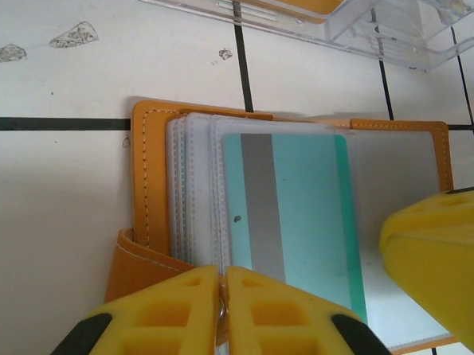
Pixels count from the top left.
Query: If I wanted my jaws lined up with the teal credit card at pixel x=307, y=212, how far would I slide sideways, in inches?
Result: Right by 1.3 inches.
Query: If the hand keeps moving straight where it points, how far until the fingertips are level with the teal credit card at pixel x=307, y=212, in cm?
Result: 3.1 centimetres.
